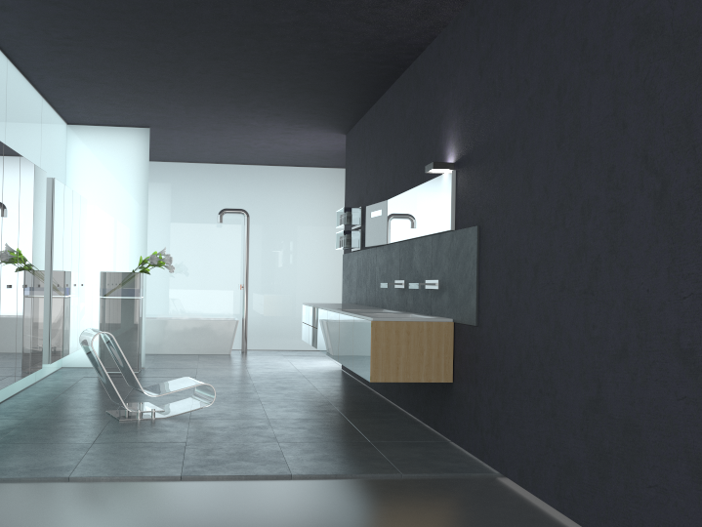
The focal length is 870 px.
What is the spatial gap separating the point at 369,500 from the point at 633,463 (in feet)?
5.98

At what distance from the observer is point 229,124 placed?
13218 mm

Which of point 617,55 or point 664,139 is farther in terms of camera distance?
point 617,55

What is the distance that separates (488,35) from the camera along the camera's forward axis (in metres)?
6.87

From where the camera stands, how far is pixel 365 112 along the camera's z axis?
1218 cm

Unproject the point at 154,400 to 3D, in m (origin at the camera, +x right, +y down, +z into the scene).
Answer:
(-2.25, 1.57, 9.83)

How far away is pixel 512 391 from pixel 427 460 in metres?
1.07

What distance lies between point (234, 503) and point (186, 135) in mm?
9754

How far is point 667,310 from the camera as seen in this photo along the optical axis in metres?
4.12

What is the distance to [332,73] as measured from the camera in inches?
392

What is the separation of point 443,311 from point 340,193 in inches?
402

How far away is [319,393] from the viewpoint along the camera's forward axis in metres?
10.8

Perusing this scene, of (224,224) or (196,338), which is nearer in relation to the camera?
(196,338)

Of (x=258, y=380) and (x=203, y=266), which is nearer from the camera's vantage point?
(x=258, y=380)

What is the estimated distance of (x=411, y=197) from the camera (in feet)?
30.1

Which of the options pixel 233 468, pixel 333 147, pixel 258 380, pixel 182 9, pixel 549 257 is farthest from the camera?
pixel 333 147

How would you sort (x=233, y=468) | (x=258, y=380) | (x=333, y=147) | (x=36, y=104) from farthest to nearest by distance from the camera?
(x=333, y=147) > (x=258, y=380) > (x=36, y=104) > (x=233, y=468)

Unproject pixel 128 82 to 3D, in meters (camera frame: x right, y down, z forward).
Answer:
(-2.72, -2.21, 10.52)

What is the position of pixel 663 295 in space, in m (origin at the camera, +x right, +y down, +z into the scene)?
(1.48, 0.15, 4.16)

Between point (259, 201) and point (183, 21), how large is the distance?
378 inches

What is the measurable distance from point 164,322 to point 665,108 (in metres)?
13.0

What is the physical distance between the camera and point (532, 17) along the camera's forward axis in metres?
5.94

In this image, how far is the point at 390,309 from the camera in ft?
33.1
